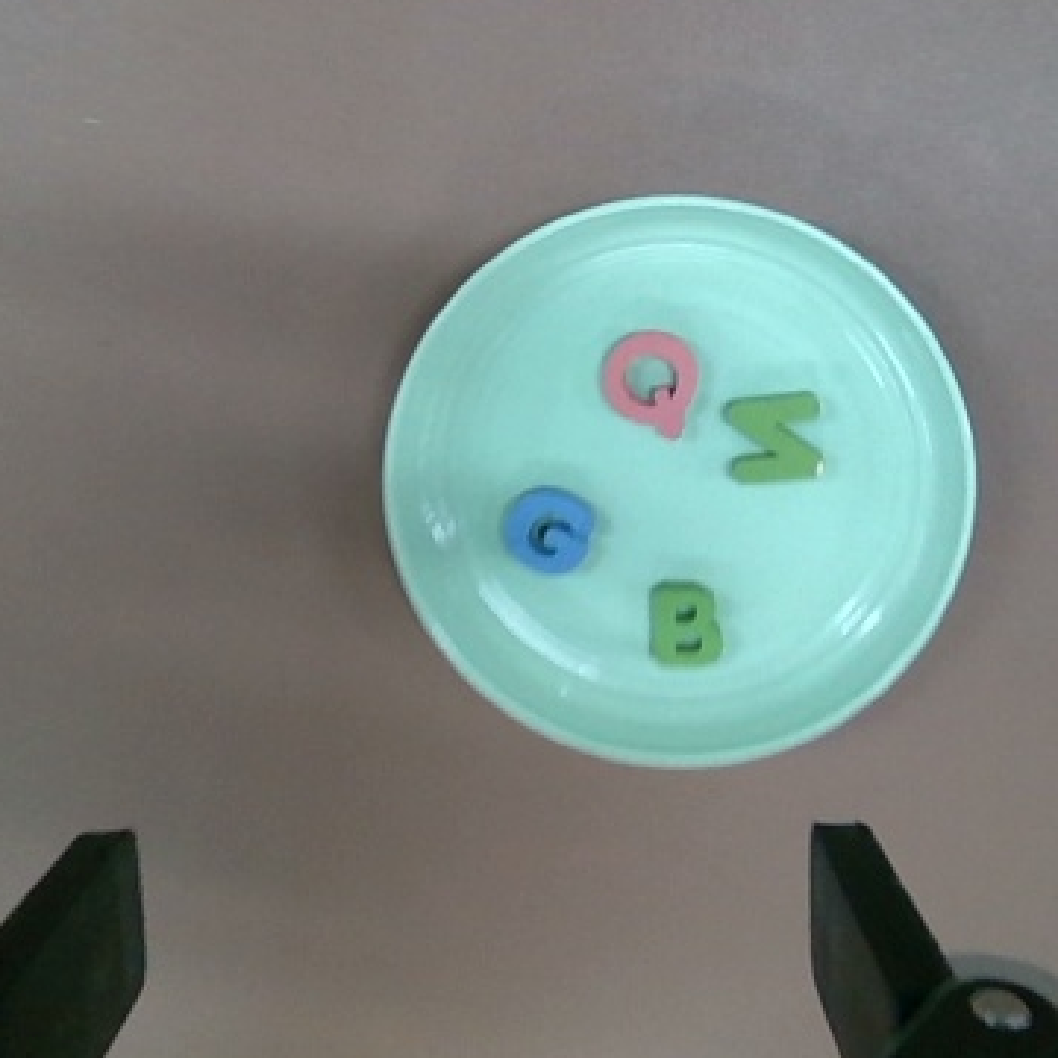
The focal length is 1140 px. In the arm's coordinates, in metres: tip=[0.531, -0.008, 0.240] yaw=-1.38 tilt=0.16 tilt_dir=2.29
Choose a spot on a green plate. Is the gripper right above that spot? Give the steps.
Green plate: at (868, 574)
Where the gripper would land: (610, 461)
Error right in the picture ≈ 0.091 m
Error up in the picture ≈ -0.039 m
Picture right, in the arm's axes = (cos(yaw), sin(yaw)) = (cos(-1.38), sin(-1.38)) = (0.190, -0.982)
Picture up, in the arm's axes = (-sin(yaw), cos(yaw)) = (0.982, 0.190)
Move = error right · picture right + error up · picture up = 0.091 · (0.190, -0.982) + (-0.039) · (0.982, 0.190) = (-0.021, -0.097) m
New position = tip + move = (0.531, -0.008) + (-0.021, -0.097) = (0.510, -0.105) m
Distance to move = √((-0.021)² + (-0.097)²) = 0.099 m
Lined up (within 0.02 m)? 0.099 ≥ 0.02, so no
